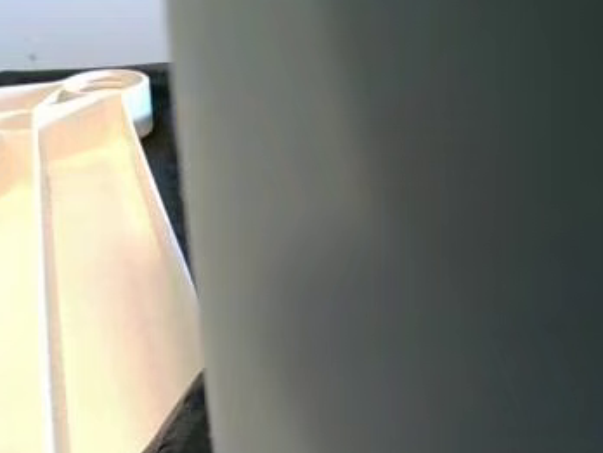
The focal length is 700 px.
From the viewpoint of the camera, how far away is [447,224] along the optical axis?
45 millimetres

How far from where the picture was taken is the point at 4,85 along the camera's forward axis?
0.499 metres

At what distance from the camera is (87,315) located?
0.751 ft

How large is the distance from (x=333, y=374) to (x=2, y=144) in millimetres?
339

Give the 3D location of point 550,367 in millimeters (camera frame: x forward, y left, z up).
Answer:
(46, -17, -10)

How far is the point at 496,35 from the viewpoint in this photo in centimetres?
4.2

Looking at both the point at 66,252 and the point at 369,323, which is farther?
the point at 66,252

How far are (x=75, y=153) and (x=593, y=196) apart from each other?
346 millimetres

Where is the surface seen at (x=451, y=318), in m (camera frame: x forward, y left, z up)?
(0.046, -0.010, -0.006)

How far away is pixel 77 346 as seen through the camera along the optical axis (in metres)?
0.213

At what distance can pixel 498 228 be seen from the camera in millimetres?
44

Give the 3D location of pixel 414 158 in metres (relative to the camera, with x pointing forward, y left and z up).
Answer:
(0.045, -0.007, 0.004)

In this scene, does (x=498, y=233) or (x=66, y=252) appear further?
(x=66, y=252)

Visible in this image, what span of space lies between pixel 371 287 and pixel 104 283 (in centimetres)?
21.3

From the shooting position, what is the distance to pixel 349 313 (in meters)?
0.049

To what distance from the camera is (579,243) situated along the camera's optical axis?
43 mm

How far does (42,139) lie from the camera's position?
1.157 ft

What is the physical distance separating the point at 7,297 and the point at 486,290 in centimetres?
22.5

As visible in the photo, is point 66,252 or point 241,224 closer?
point 241,224

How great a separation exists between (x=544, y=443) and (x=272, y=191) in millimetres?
27
